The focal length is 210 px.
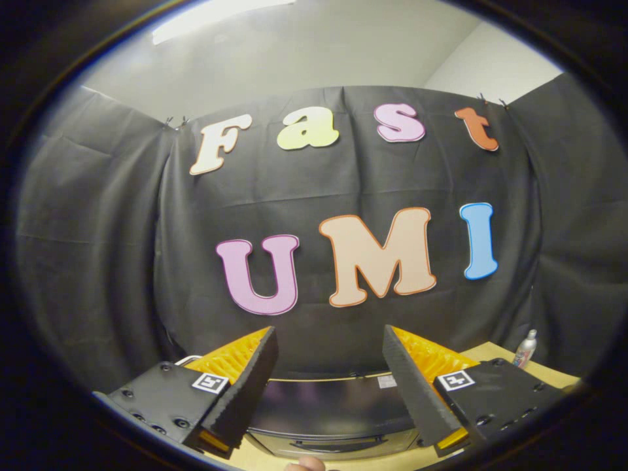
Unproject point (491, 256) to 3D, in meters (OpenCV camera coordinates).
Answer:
(0.633, 0.078, 0.573)

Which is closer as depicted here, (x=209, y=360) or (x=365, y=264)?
(x=209, y=360)

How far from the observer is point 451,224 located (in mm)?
605

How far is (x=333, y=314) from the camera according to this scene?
614mm

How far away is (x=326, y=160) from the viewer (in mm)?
687

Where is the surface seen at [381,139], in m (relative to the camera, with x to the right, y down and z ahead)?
(0.233, -0.402, 0.678)

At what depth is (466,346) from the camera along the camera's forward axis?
0.55 m

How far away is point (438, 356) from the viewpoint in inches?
3.15

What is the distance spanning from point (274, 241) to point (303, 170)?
0.942 ft

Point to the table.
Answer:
(555, 377)

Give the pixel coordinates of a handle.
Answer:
(333, 447)

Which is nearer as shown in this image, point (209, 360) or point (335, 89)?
point (209, 360)

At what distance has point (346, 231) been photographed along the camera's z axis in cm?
63.8

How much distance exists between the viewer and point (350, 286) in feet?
2.02

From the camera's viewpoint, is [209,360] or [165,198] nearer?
[209,360]

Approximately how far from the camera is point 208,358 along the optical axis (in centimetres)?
8.5

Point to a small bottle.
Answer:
(524, 349)

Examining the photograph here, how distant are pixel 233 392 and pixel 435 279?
684 mm

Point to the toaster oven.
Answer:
(330, 408)

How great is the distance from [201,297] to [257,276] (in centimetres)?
25.7

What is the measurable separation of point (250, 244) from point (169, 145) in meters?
0.81
